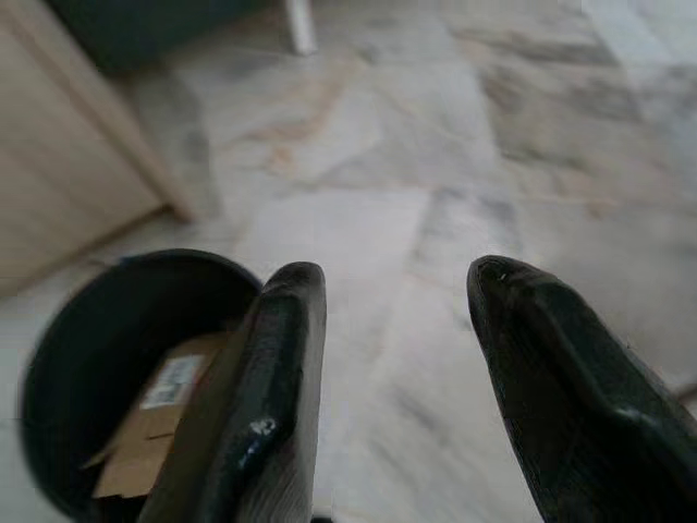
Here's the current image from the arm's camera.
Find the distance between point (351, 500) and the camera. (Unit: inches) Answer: 26.9 in
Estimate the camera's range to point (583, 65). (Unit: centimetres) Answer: 96.3 cm
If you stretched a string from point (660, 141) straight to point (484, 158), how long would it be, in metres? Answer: 0.368 m
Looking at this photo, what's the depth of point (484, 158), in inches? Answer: 35.5 in
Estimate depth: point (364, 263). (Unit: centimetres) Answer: 83.8 cm
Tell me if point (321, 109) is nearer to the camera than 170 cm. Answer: yes
